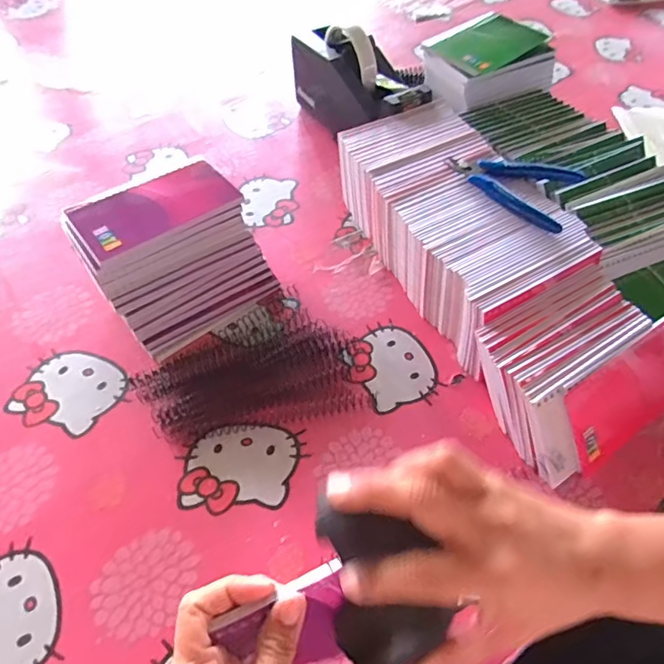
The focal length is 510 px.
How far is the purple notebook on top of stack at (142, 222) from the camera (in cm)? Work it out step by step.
Edge pixels: (75, 244), (222, 175)
True size ≈ 14.1 cm
Size in pixels = √((222 − 75)² + (244 − 175)²) = 162 px
Distance from the camera = focal length × true size ÷ size in pixels = 510 × 14.1 ÷ 162 = 44.4 cm
